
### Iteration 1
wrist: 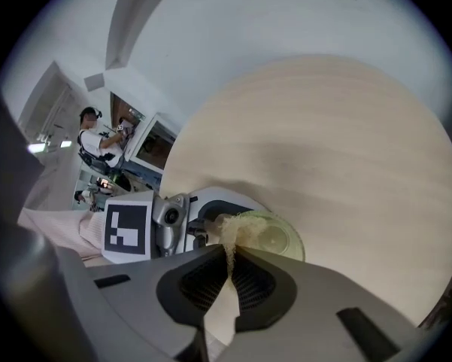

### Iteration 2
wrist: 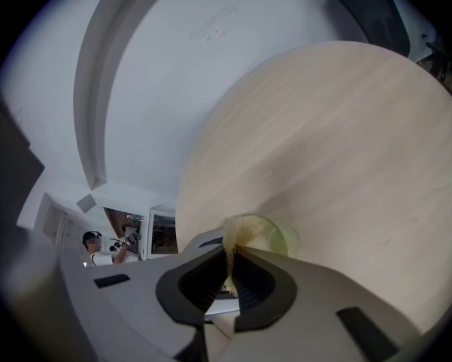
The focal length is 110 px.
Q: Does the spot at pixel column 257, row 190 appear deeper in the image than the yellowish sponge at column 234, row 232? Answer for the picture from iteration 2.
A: yes
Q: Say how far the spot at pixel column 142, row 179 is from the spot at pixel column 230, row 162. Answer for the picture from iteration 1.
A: ~163.5 centimeters
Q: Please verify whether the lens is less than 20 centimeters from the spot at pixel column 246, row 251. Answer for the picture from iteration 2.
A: yes
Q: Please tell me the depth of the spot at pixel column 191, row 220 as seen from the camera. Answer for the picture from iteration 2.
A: ~39.3 centimeters
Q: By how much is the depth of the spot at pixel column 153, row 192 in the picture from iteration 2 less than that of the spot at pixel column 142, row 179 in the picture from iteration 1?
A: 19.5 centimeters
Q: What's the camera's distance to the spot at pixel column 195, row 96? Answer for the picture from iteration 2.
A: ~51.0 centimeters
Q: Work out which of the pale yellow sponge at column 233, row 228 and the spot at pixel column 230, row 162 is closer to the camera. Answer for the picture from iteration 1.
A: the pale yellow sponge at column 233, row 228
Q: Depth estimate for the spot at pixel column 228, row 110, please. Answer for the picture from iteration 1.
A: ~34.4 centimeters
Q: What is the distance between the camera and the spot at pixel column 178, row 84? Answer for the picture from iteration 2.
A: ~44.8 centimeters
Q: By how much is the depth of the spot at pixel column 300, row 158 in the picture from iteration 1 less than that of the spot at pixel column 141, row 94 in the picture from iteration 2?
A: 25.0 centimeters
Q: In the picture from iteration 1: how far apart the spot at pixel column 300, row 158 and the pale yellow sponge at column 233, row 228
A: ~18.0 centimeters
